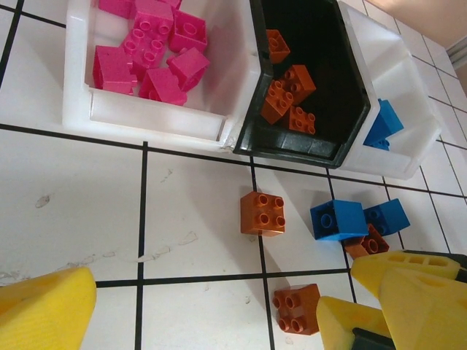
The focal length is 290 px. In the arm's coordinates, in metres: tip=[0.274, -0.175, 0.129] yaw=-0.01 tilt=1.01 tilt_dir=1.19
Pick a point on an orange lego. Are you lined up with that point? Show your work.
Orange lego: at (261, 209)
Spot straight below the gripper: (144, 298)
Error right in the image ≈ 0.080 m
Error up in the image ≈ 0.068 m
Image right, in the arm's axes = (cos(yaw), sin(yaw)) = (cos(-0.01), sin(-0.01)) = (1.000, -0.010)
Image up, in the arm's axes = (-sin(yaw), cos(yaw)) = (0.010, 1.000)
Move = error right × image right + error up × image up = 0.080 × (1.000, -0.010) + 0.068 × (0.010, 1.000) = (0.081, 0.067) m
Goal = tip + move = (0.274, -0.175) + (0.081, 0.067) = (0.355, -0.108) m
Distance to move = √(0.081² + 0.067²) = 0.105 m
Lined up (within 0.02 m)? 0.105 ≥ 0.02, so no
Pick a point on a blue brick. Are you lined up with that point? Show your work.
Blue brick: at (338, 220)
Spot straight below the gripper: (144, 298)
Error right in the image ≈ 0.154 m
Error up in the image ≈ 0.067 m
Image right, in the arm's axes = (cos(yaw), sin(yaw)) = (cos(-0.01), sin(-0.01)) = (1.000, -0.010)
Image up, in the arm's axes = (-sin(yaw), cos(yaw)) = (0.010, 1.000)
Move = error right × image right + error up × image up = 0.154 × (1.000, -0.010) + 0.067 × (0.010, 1.000) = (0.155, 0.065) m
Goal = tip + move = (0.274, -0.175) + (0.155, 0.065) = (0.429, -0.110) m
Distance to move = √(0.155² + 0.065²) = 0.168 m
Lined up (within 0.02 m)? 0.168 ≥ 0.02, so no
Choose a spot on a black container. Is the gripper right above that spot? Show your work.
Black container: at (310, 25)
Spot straight below the gripper: (144, 298)
Error right in the image ≈ 0.133 m
Error up in the image ≈ 0.284 m
Image right, in the arm's axes = (cos(yaw), sin(yaw)) = (cos(-0.01), sin(-0.01)) = (1.000, -0.010)
Image up, in the arm's axes = (-sin(yaw), cos(yaw)) = (0.010, 1.000)
Move = error right × image right + error up × image up = 0.133 × (1.000, -0.010) + 0.284 × (0.010, 1.000) = (0.136, 0.283) m
Goal = tip + move = (0.274, -0.175) + (0.136, 0.283) = (0.410, 0.108) m
Distance to move = √(0.136² + 0.283²) = 0.314 m
Lined up (within 0.02 m)? 0.314 ≥ 0.02, so no
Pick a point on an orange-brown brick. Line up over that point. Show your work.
Orange-brown brick: at (279, 100)
Spot straight below the gripper: (144, 298)
Error right in the image ≈ 0.103 m
Error up in the image ≈ 0.185 m
Image right, in the arm's axes = (cos(yaw), sin(yaw)) = (cos(-0.01), sin(-0.01)) = (1.000, -0.010)
Image up, in the arm's axes = (-sin(yaw), cos(yaw)) = (0.010, 1.000)
Move = error right × image right + error up × image up = 0.103 × (1.000, -0.010) + 0.185 × (0.010, 1.000) = (0.105, 0.184) m
Goal = tip + move = (0.274, -0.175) + (0.105, 0.184) = (0.379, 0.009) m
Distance to move = √(0.105² + 0.184²) = 0.212 m
Already lined up (within 0.02 m)? 0.212 ≥ 0.02, so no
